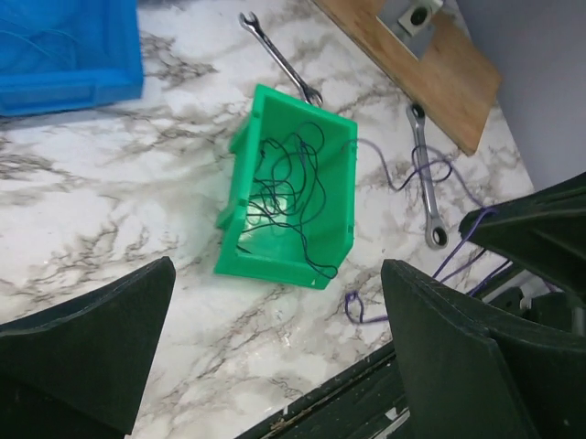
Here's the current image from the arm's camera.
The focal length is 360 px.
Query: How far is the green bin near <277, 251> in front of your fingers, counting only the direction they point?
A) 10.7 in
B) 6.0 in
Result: B) 6.0 in
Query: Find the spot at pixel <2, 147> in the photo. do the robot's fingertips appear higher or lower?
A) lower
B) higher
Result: A) lower
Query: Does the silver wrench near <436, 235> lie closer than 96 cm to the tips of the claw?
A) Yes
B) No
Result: A) Yes
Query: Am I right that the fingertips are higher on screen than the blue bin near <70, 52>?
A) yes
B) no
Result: B) no
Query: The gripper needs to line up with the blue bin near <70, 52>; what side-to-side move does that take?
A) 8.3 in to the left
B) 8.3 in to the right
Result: A) 8.3 in to the left
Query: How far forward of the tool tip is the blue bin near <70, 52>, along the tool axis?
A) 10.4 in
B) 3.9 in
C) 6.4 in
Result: A) 10.4 in
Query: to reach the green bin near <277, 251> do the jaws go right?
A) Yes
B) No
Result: B) No
